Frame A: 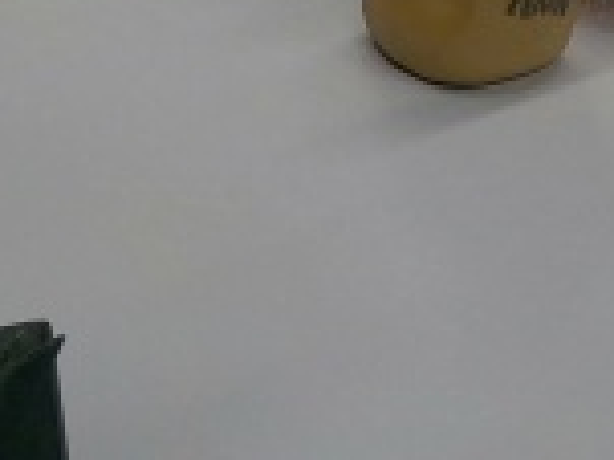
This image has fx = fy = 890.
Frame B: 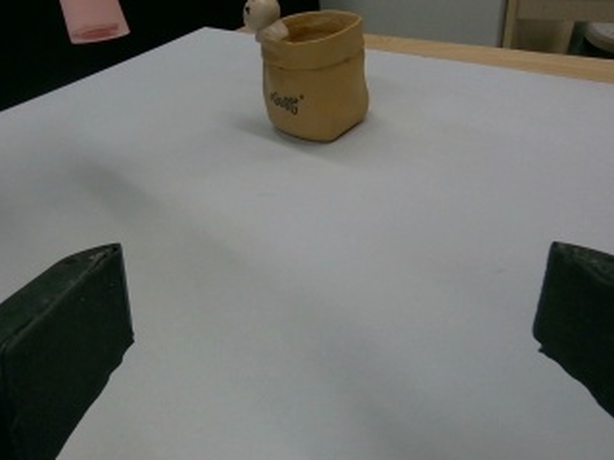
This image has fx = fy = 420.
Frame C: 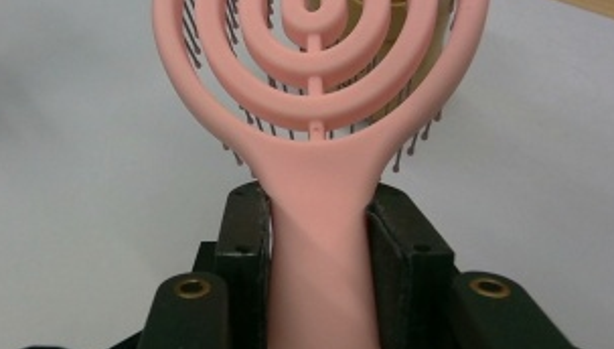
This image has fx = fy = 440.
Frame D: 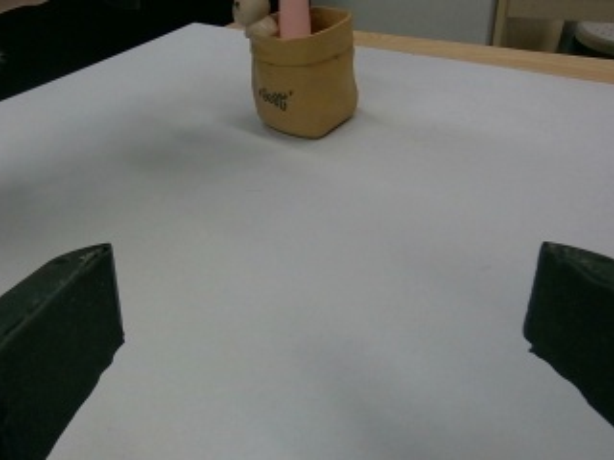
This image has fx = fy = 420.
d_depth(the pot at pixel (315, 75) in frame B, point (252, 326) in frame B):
9.0cm
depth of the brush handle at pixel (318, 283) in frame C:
8.3cm
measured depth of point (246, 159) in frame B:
32.3cm
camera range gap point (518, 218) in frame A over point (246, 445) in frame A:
7.5cm
